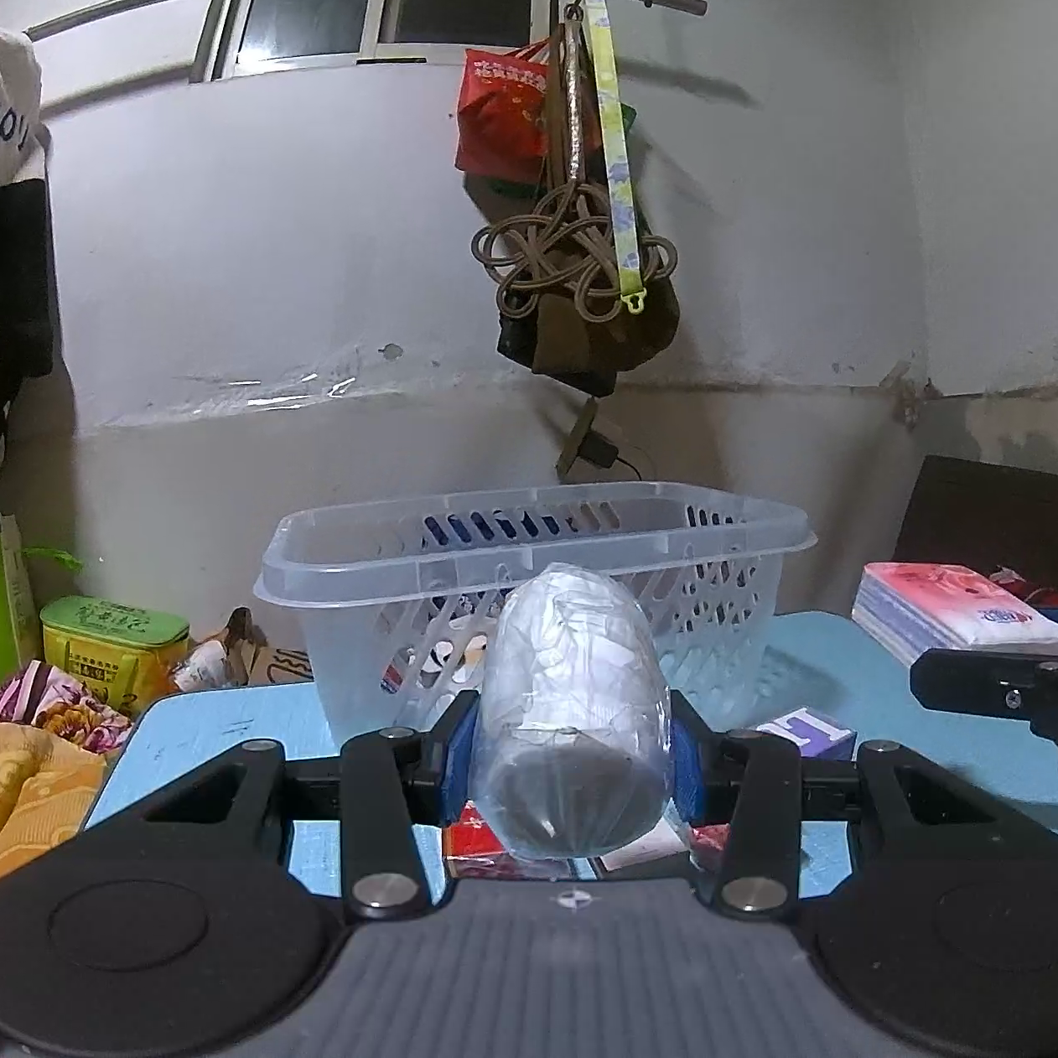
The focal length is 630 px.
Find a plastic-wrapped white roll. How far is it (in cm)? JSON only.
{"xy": [570, 775], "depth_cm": 11.4}
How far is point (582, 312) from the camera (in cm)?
80.6
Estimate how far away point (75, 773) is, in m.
0.574
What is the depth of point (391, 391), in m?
1.014
